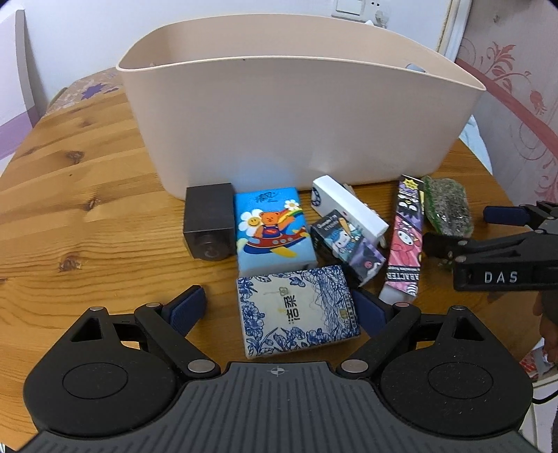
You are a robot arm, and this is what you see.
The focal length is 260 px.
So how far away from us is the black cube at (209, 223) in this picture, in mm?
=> about 156 mm
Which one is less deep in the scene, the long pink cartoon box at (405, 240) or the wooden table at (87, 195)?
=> the long pink cartoon box
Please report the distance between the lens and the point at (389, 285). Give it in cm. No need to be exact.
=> about 15 cm
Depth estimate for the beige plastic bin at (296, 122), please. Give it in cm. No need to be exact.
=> about 14 cm
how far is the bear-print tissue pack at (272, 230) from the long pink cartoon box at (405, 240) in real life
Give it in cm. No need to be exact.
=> about 9 cm
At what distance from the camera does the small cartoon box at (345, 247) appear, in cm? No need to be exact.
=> about 16 cm
